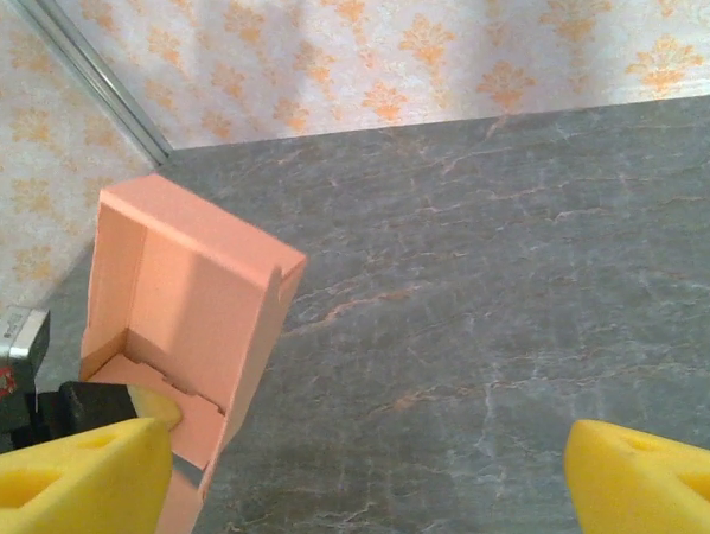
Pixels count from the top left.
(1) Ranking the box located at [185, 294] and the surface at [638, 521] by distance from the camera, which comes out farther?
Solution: the box located at [185, 294]
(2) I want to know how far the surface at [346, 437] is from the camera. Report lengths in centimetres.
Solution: 34.0 centimetres
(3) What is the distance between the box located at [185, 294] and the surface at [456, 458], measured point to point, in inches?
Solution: 7.9 inches
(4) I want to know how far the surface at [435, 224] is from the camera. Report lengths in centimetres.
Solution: 44.3 centimetres
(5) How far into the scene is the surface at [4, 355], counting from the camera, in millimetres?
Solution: 272 millimetres
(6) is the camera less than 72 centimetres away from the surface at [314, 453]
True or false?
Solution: true
